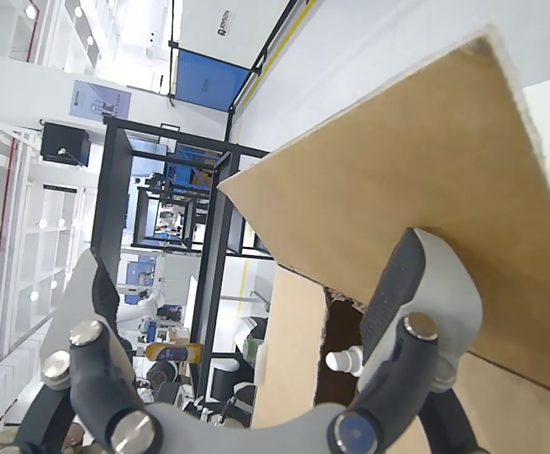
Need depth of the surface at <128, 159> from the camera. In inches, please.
From the viewpoint of this photo, the surface at <128, 159> is 37 in away.

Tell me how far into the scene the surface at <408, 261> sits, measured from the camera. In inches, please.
From where the picture was taken, the surface at <408, 261> is about 4 in away.

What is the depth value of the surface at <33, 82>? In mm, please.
The distance from the camera to the surface at <33, 82> is 2668 mm.

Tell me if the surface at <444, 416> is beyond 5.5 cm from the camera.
Yes.

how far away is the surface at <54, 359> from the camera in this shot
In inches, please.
The surface at <54, 359> has a depth from the camera of 3 in.

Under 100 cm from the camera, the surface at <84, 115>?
No.

